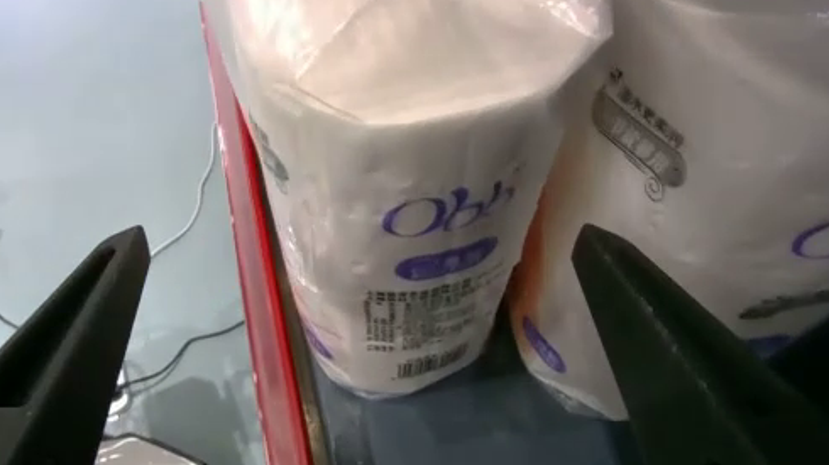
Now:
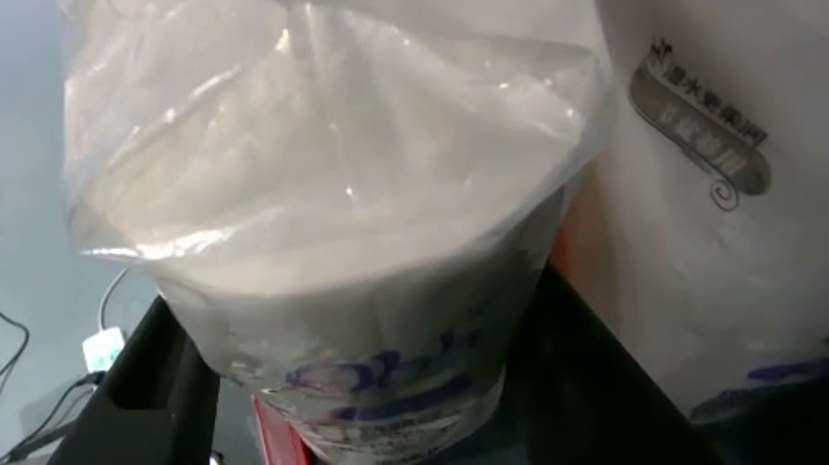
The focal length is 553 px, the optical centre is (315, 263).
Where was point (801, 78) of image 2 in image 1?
[703, 96]
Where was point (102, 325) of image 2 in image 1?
hidden
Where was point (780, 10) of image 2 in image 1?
[689, 46]
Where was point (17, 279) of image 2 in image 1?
[17, 280]
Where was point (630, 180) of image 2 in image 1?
[590, 180]
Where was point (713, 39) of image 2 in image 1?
[647, 66]
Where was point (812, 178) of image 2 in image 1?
[714, 172]
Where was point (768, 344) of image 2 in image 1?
hidden
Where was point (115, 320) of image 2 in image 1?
hidden
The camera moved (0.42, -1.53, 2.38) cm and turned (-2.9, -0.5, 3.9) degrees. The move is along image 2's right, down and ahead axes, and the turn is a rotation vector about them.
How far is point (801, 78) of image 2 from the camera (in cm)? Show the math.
Same point in image 1: (703, 96)
Lens distortion: small
With the camera's turn undone = (703, 96) rotated by (2.9, 0.5, -3.9) degrees = (704, 37)
Shift in x = 704 − 801 = -97 px
Pixels from centre = 704 − 315 = 389 px
Depth = (focal length × move right − pixels from centre × move ahead) / shift = (553 × 0.42 − 389 × 2.38) / (-97) = (232.26 − 925.82) / (-97) = -693.56 / (-97) = 7.2 cm
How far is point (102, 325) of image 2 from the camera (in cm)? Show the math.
Same point in image 1: hidden, so can't triangulate
Depth by eye ≈ 121.0 cm
